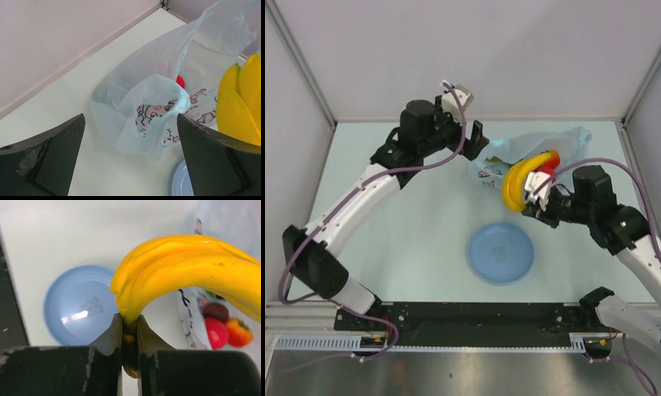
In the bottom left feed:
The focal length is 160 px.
### farther from camera: pixel (174, 247) than pixel (98, 368)? Write 1 for yes and 0 for no.
1

### the depth at pixel (137, 210)?
about 45.7 centimeters

### What's the length of the vector from the banana seen at (183, 265) to pixel (44, 230)?
about 39.4 centimeters

### Tell me which of pixel (44, 230) and the banana seen at (183, 265) is more distant from the lens.
pixel (44, 230)

### Please estimate how far pixel (98, 368) lies from pixel (174, 247).
about 10.6 centimeters

### Need the farther of pixel (172, 287) and pixel (235, 327) from the camera.
pixel (235, 327)

### Roughly how far is pixel (137, 210) from pixel (86, 284) in the actual scene?
about 26.1 centimeters

### Is the separation between pixel (86, 284) and the camera under 80 centimeters? Write 1 for yes and 0 for no.
1

